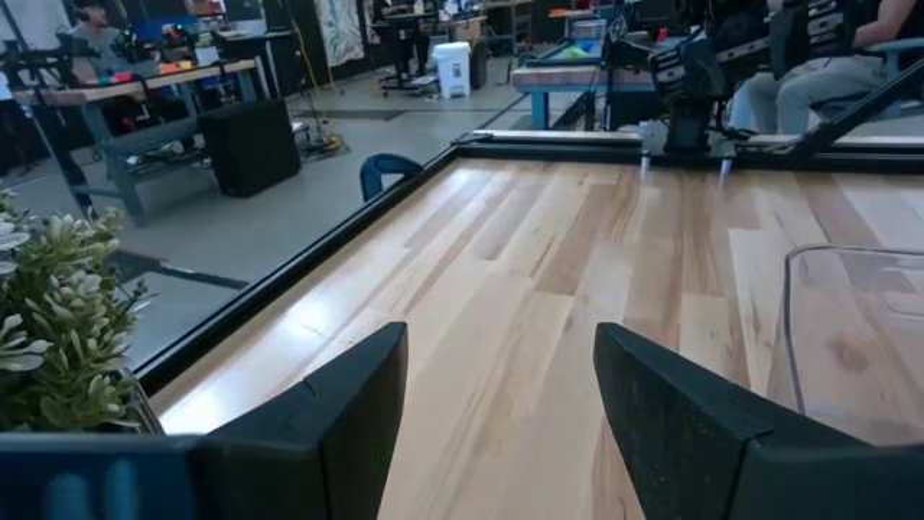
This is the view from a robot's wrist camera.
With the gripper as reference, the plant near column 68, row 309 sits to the left.
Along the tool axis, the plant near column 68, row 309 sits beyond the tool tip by 33 mm.
